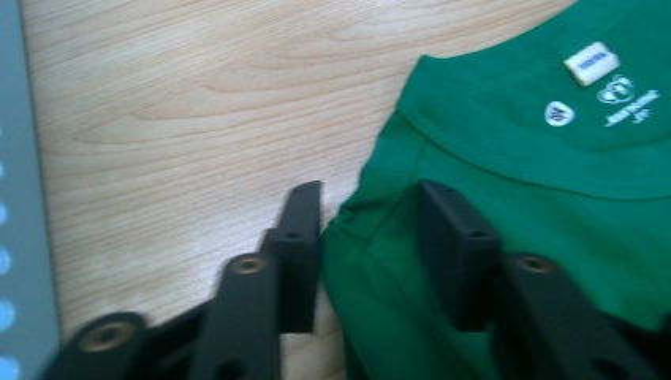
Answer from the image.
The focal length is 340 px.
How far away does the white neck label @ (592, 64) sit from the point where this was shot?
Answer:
11.8cm.
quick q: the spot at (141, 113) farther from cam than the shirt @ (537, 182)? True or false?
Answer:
True.
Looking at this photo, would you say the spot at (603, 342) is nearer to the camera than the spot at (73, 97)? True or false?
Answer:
True.
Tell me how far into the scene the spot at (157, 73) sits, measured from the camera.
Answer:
13.5cm.
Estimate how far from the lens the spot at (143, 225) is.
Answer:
11.7cm.
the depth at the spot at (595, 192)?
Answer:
9.7cm.
